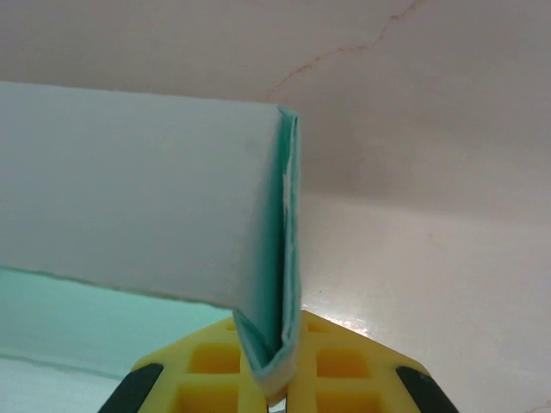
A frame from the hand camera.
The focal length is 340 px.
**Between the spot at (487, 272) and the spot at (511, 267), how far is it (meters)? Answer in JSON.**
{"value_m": 0.009}

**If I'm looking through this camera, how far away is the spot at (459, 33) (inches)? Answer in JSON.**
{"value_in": 4.2}

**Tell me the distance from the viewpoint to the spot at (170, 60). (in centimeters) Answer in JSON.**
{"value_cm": 12.3}

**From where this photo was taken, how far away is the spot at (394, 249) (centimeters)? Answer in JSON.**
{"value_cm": 13.0}

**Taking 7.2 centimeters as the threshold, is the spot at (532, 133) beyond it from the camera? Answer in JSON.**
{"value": true}

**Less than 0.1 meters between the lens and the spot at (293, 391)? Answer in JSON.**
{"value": true}

